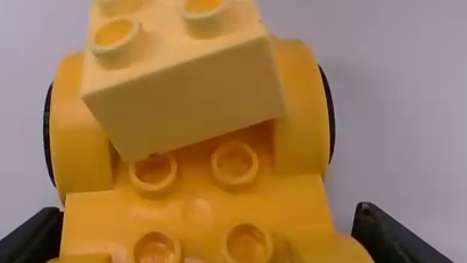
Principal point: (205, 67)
> Compute the offset of the yellow chassis from the fingertips (where they meet when closed) in the camera frame, x right, y down, z forward, in inches.
(-0.1, -0.3, -0.4)
